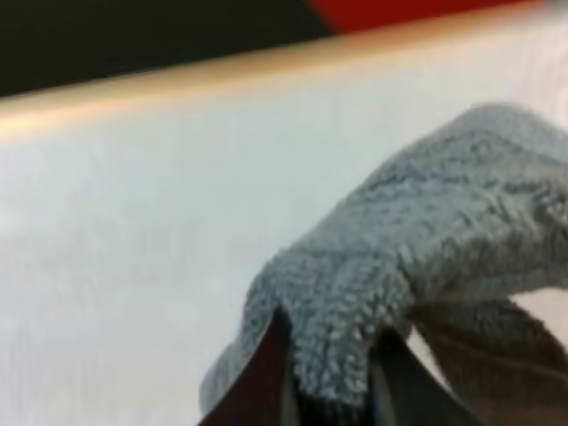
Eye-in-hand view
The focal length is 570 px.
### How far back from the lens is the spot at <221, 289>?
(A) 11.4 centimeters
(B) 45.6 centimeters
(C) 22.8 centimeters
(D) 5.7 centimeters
(B)

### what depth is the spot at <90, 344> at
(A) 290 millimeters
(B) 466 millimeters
(B)

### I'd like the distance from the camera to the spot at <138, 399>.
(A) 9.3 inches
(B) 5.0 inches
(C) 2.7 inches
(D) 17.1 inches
(D)

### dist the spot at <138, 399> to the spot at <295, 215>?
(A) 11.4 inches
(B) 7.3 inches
(B)

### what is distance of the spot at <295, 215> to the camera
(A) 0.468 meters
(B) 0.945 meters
(A)

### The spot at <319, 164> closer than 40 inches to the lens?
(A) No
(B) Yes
(B)

